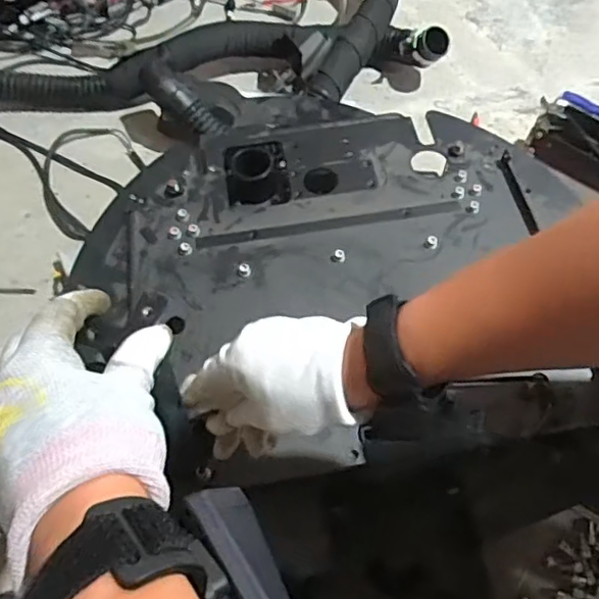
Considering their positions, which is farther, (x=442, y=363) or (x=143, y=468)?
(x=442, y=363)

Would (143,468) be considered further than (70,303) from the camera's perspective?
No

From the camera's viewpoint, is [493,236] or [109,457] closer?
[109,457]

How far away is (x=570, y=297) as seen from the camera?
0.283 meters

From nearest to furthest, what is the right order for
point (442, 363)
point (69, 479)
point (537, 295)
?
point (69, 479), point (537, 295), point (442, 363)

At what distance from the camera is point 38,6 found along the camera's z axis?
3.114ft

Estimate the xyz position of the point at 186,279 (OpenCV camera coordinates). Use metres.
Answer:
(-0.117, -0.022, 0.643)

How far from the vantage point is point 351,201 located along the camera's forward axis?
0.685 meters

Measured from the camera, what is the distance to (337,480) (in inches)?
20.84

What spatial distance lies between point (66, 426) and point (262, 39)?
0.772 meters

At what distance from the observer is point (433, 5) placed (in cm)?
101.3

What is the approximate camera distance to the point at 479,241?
2.135 ft

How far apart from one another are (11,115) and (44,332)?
0.718 m

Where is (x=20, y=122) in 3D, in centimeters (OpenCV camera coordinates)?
(-39.5, -25.1, 87.0)

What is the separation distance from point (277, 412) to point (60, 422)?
0.163m

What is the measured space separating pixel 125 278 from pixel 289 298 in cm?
17.0

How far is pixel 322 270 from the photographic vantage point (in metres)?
0.641

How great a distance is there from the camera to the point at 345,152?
0.725 metres

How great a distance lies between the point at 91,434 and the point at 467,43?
93.4 cm

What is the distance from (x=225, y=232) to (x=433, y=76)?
1.553 ft

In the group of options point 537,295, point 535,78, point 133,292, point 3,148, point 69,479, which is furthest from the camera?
point 535,78

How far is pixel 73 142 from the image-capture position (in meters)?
0.851

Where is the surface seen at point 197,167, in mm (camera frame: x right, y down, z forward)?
(-119, -154, 717)
